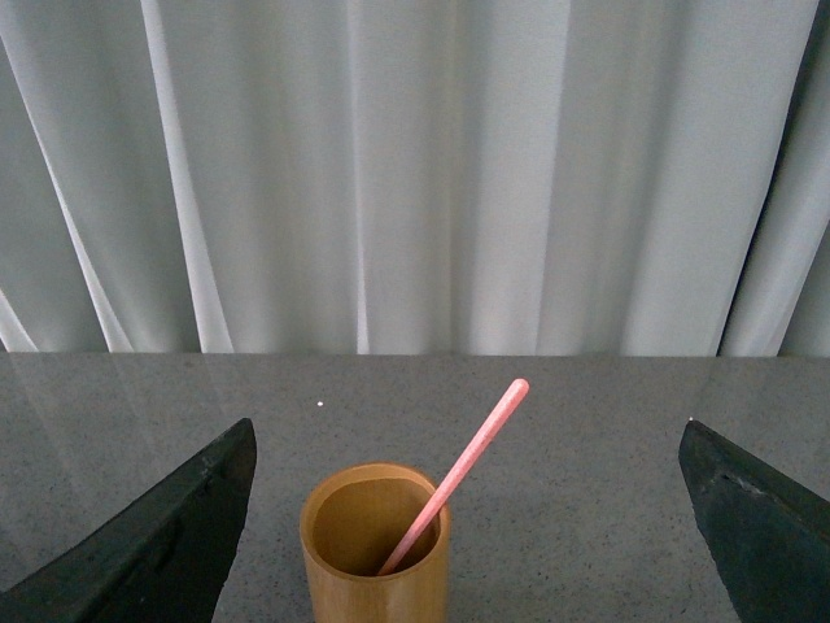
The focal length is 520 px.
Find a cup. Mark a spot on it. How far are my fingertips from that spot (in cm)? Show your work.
Where the fingertips would meet: pixel (455, 434), depth ≈ 10.0 cm
Cup: pixel (361, 509), depth ≈ 31.6 cm
Ahead = object depth - fingertip depth = 31.6 - 10.0 = 21.6 cm
Right of the fingertips ≈ -4.1 cm
Down from the fingertips ≈ 9.5 cm
Total distance = √(ahead² + right² + down²) = √(21.6² + (-4.1)² + 9.5²) = 24.0 cm
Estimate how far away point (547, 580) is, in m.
0.392
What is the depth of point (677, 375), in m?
0.625
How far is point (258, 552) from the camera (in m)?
0.414
